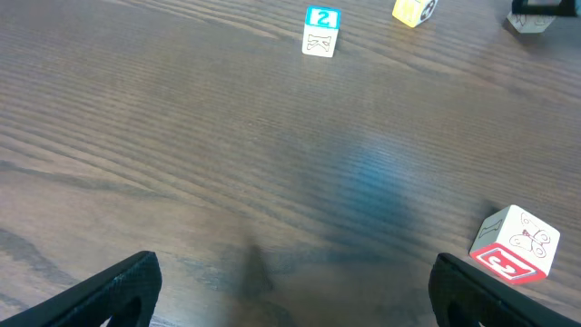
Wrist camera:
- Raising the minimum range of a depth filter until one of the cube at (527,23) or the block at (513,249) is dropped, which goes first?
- the block
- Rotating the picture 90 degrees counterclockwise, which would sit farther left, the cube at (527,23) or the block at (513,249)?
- the cube
